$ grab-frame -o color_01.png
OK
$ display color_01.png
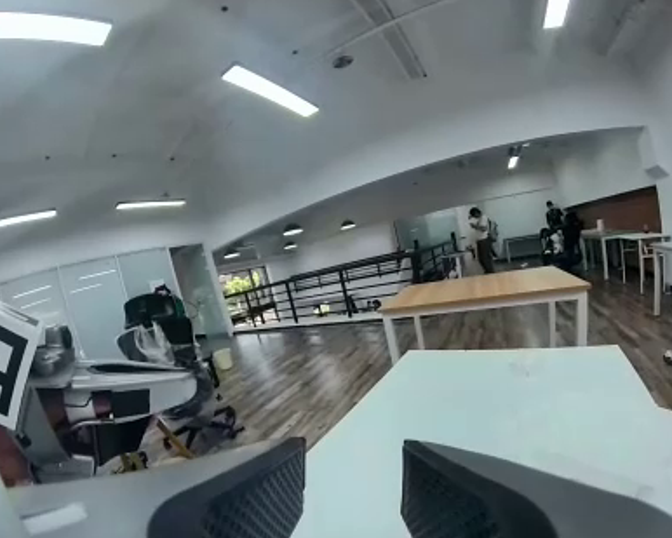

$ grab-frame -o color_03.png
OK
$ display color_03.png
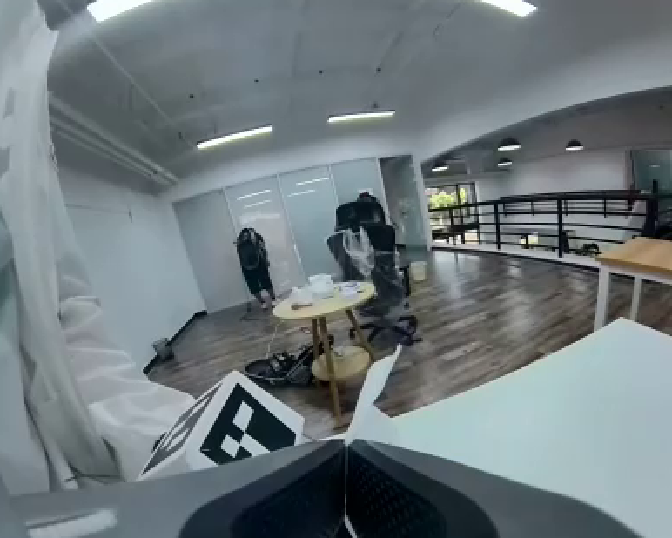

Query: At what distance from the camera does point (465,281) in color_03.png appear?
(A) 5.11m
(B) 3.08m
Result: (B)
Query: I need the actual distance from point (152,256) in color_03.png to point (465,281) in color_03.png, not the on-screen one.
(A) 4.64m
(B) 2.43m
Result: (A)
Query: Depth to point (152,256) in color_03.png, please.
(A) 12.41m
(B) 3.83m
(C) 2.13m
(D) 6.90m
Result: (B)
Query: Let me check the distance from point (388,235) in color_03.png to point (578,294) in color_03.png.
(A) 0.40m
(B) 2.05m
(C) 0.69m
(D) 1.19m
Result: (B)
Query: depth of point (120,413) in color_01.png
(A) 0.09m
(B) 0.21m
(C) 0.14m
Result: (C)
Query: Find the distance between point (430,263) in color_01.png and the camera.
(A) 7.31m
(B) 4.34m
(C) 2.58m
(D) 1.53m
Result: (B)
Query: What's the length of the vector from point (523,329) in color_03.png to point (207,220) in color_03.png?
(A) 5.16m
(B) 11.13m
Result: (A)
